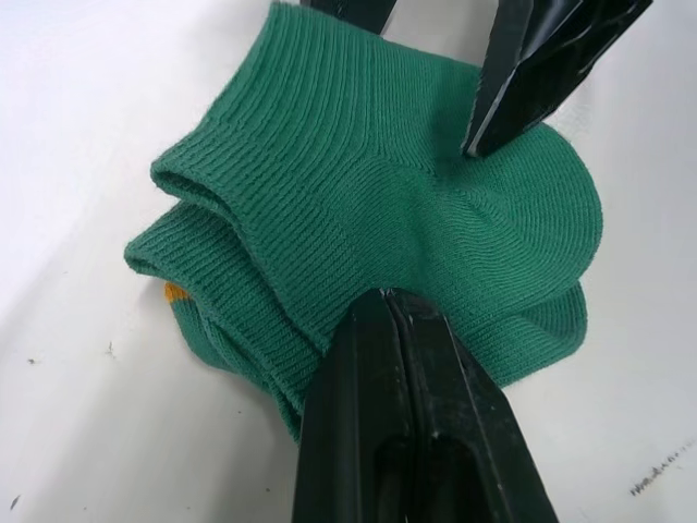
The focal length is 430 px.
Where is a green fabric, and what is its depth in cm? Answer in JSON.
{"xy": [322, 180], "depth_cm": 9.3}
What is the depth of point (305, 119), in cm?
9.6
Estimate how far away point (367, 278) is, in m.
0.091
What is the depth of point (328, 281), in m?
0.088
